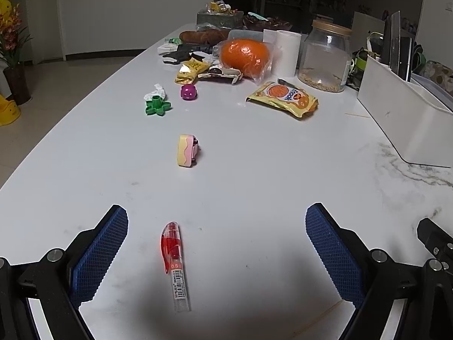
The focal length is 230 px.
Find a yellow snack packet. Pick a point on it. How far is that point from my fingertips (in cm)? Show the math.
Where the fingertips would meet: at (217, 205), depth ≈ 13.1 cm
Yellow snack packet: at (283, 99), depth ≈ 37.0 cm
Forward = object depth − fingertip depth = 37.0 − 13.1 = 23.9 cm
Right of the fingertips ≈ 11.0 cm
Down from the fingertips ≈ -10.9 cm
Total distance = √(forward² + right² + down²) = √(23.9² + 11.0² + (-10.9)²) = 28.5 cm
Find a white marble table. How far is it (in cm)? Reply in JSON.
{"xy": [254, 172], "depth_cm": 25.2}
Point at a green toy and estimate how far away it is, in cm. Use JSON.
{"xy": [157, 105], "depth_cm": 33.7}
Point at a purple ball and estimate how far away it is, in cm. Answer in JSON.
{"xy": [188, 92], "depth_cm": 37.2}
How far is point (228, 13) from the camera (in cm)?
72.7
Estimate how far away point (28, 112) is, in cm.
175.1
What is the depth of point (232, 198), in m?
0.222
